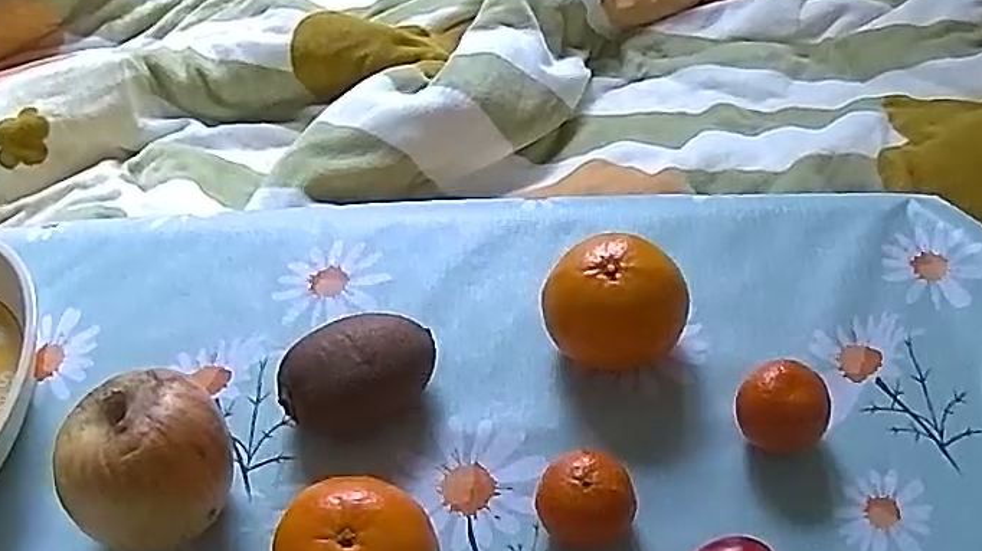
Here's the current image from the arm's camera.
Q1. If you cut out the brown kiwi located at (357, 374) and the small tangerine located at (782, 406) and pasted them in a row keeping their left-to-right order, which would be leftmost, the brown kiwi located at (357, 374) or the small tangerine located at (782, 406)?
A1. The brown kiwi.

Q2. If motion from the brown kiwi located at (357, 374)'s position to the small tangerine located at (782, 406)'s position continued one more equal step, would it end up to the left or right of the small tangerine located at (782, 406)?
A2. Right.

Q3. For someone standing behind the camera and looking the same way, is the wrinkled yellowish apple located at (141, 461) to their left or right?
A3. Left.

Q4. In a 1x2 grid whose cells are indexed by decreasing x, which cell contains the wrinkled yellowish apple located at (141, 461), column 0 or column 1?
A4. Column 1.

